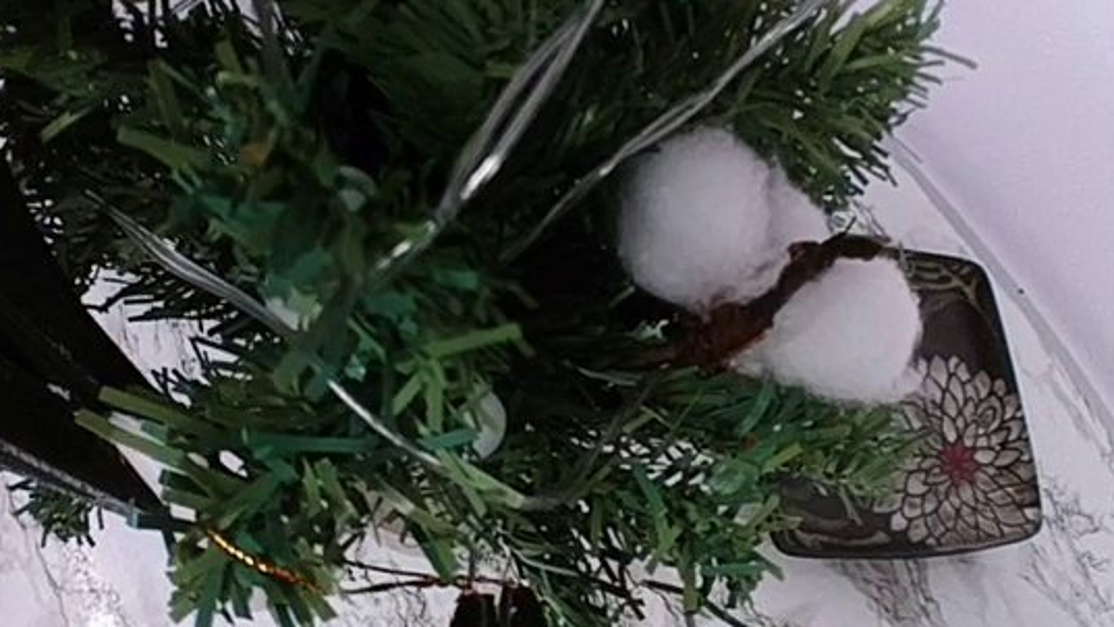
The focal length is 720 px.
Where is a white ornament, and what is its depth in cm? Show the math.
Pixel: (693, 229)
Edge pixels: (618, 220), (767, 217)
Size in pixels = √((767 - 618)² + (220 - 217)²) = 149 px
Actual size ≈ 2.9 cm
Depth = focal length · actual size / size in pixels = 720 · 2.9 / 149 = 14.0 cm
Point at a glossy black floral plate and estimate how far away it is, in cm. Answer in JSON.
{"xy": [965, 495], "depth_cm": 33.5}
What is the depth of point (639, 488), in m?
0.11
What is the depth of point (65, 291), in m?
0.09
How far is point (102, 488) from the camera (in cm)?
9.0
